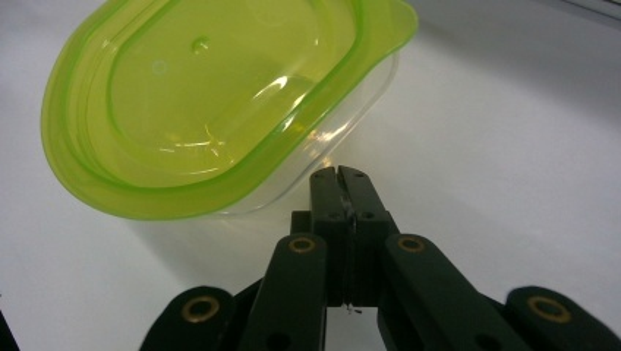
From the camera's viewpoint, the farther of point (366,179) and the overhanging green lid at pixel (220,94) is the overhanging green lid at pixel (220,94).
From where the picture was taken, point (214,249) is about 5.5 inches away.
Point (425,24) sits 6.2 inches from the camera.
